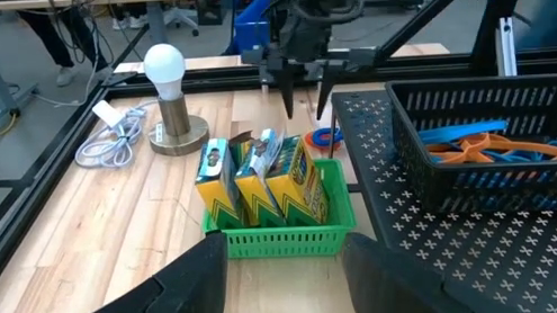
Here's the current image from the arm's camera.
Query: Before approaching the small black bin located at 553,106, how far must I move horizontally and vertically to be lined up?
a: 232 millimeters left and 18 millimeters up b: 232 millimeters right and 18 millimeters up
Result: b: 232 millimeters right and 18 millimeters up
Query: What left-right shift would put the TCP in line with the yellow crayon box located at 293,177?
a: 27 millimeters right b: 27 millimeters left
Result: a: 27 millimeters right
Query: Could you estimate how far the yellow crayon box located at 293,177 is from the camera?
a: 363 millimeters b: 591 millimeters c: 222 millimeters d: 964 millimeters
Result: a: 363 millimeters
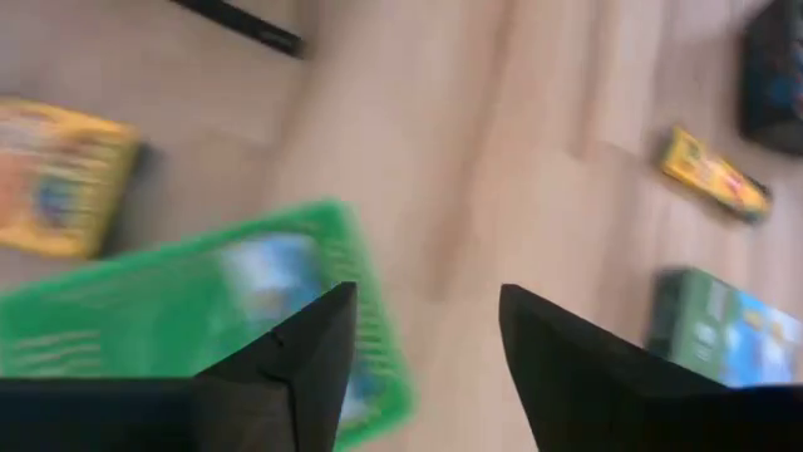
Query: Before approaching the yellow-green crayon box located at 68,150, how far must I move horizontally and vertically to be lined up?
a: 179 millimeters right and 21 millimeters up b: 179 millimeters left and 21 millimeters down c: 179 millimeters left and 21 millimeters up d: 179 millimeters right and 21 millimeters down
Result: c: 179 millimeters left and 21 millimeters up
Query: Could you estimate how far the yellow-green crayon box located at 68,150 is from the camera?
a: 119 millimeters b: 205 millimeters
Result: b: 205 millimeters
